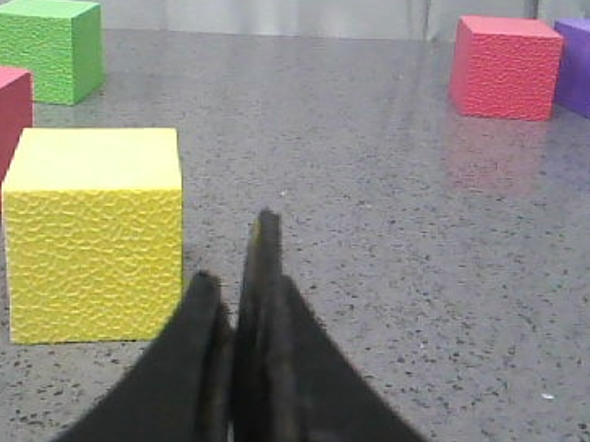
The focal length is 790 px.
what's the real distance the spot at pixel x=159, y=209 to the green cube @ x=42, y=51
A: 14 centimetres
B: 29 centimetres
C: 63 centimetres
B: 29 centimetres
For this image, is the camera closer to the green cube @ x=42, y=51 or not, when compared with the spot at pixel x=180, y=334?
A: Yes
B: No
B: No
The spot at pixel x=402, y=18 — depth?
A: 79 centimetres
B: 160 centimetres
C: 39 centimetres
A: 79 centimetres
The spot at pixel x=555, y=17 is how far from the yellow cube @ x=93, y=230?
A: 97 centimetres
B: 66 centimetres
B: 66 centimetres
distance camera the yellow cube @ x=93, y=230
A: 7 centimetres
B: 27 centimetres
C: 14 centimetres
D: 4 centimetres
B: 27 centimetres
Camera distance of the spot at pixel x=331, y=34?
A: 125 centimetres
B: 79 centimetres
B: 79 centimetres
I'm trying to tell which is farther from the camera, the spot at pixel x=535, y=250 or the spot at pixel x=159, y=209.
A: the spot at pixel x=159, y=209
B: the spot at pixel x=535, y=250
B: the spot at pixel x=535, y=250
Distance of the spot at pixel x=352, y=237 from camera < 60 centimetres?
A: No
B: Yes
B: Yes
